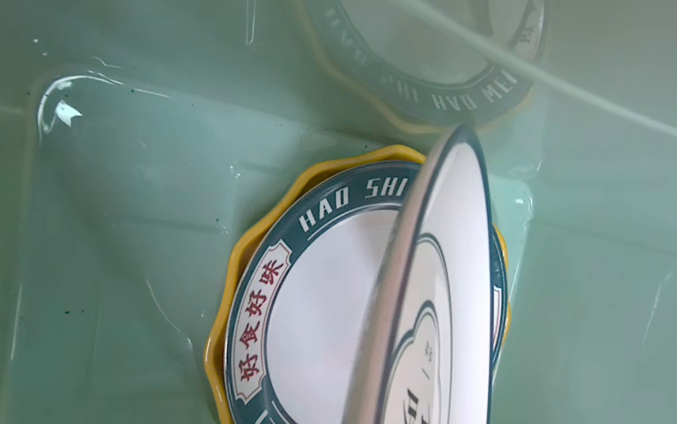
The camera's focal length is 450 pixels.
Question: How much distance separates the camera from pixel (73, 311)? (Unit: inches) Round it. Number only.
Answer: 8

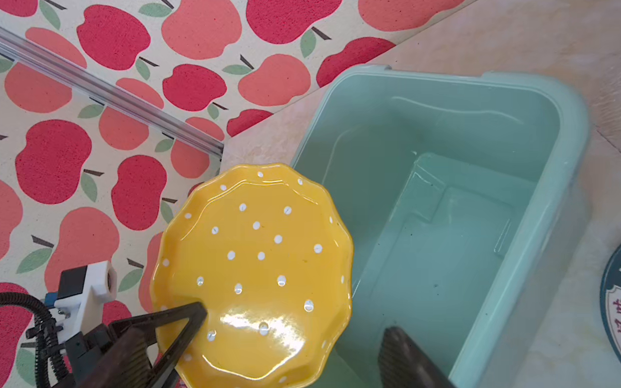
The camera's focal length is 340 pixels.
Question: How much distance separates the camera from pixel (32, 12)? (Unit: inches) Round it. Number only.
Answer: 23

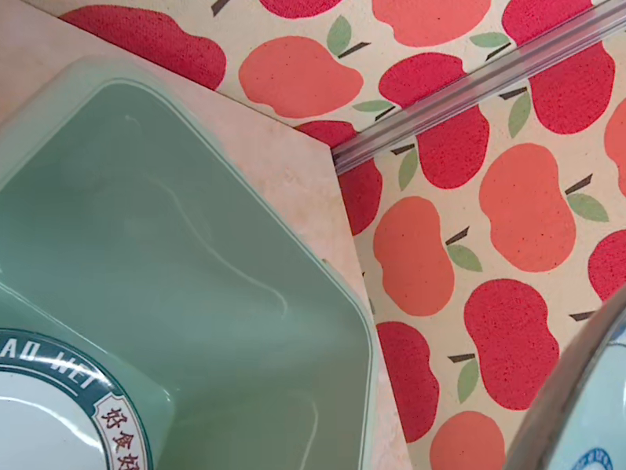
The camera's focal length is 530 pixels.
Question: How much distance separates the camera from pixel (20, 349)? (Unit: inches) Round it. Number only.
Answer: 15

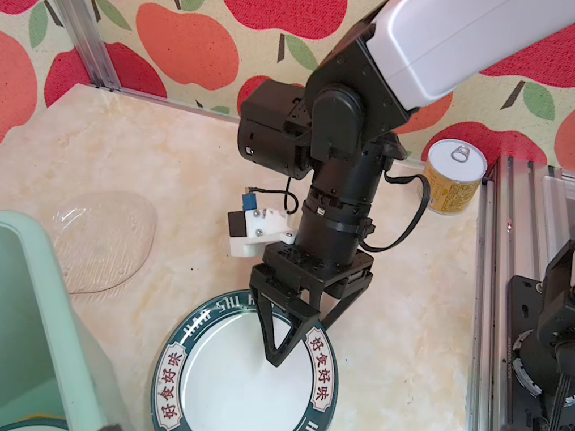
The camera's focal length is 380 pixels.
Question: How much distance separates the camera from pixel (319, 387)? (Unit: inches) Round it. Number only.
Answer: 15

